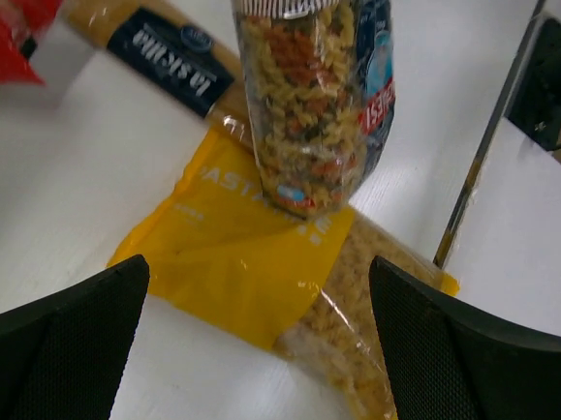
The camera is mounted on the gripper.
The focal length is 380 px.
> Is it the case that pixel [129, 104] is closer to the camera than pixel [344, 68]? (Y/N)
N
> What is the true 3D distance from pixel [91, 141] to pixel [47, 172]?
Somewhere around 4.3 centimeters.
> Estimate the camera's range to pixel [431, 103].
44.6 centimeters from the camera.
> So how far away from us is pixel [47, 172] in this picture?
Somewhere near 30.5 centimeters.
